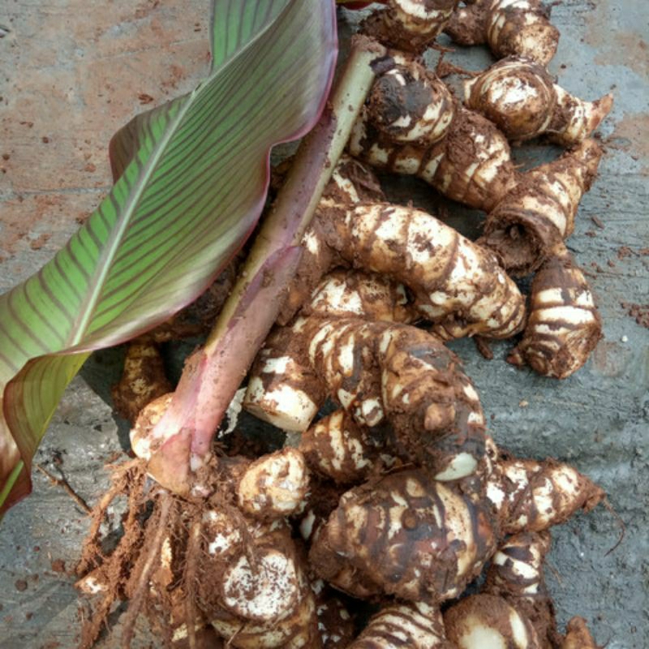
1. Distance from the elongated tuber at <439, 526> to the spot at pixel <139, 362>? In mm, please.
173
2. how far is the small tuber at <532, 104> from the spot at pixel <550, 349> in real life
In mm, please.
125
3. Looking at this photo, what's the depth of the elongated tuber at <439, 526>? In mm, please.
469
